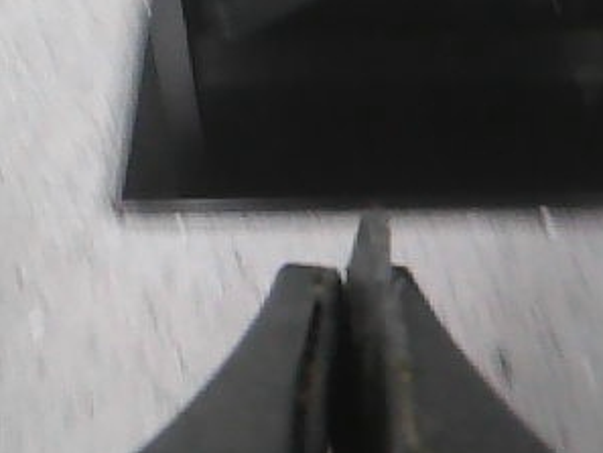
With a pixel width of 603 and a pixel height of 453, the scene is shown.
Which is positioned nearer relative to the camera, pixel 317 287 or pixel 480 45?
pixel 317 287

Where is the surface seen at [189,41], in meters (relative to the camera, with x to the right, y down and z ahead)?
(-0.038, -0.062, 0.334)

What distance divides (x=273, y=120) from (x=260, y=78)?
0.061 ft

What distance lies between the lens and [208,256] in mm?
292

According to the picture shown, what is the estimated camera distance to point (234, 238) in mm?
295

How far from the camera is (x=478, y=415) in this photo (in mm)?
85

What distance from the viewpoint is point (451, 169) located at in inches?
11.87

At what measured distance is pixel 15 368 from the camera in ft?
0.91

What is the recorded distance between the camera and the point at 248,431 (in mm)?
81

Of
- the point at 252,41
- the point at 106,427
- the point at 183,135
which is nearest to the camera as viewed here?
the point at 106,427

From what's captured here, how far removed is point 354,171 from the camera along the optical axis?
303 millimetres

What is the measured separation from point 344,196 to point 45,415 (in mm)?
100

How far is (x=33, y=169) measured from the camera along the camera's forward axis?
0.31 meters

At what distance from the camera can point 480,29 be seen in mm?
332

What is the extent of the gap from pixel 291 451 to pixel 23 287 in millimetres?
224

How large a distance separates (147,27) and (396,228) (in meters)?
0.12

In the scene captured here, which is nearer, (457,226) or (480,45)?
(457,226)

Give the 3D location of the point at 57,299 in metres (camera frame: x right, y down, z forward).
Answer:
(-0.067, 0.020, 0.287)

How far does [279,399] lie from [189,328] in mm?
195

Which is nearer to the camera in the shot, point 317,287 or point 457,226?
point 317,287

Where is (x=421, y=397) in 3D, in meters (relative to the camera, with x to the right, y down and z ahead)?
(0.010, 0.014, 0.087)

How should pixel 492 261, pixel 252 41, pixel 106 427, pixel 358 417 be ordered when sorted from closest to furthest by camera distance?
pixel 358 417
pixel 106 427
pixel 492 261
pixel 252 41
